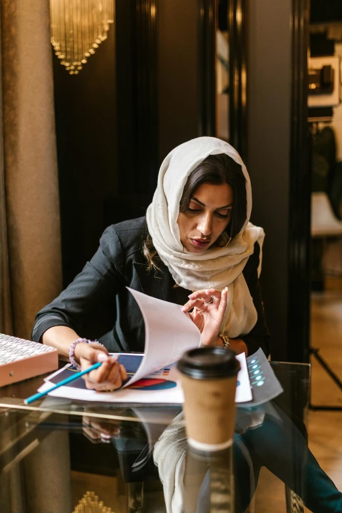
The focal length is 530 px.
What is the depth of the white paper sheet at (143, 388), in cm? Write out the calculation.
Endpoints: (45, 381), (249, 378)
Actual size ~ 33.4 cm
Size in the image = sqrt((249 - 45)**2 + (381 - 378)**2) = 204 px
Depth = focal length * actual size / size in the image = 530 * 33.4 / 204 = 86.8 cm
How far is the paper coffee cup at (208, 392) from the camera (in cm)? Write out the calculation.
Endpoints: (206, 346), (220, 449)
Actual size ~ 12.4 cm
Size in the image = sqrt((220 - 206)**2 + (449 - 346)**2) = 104 px
Depth = focal length * actual size / size in the image = 530 * 12.4 / 104 = 63.2 cm
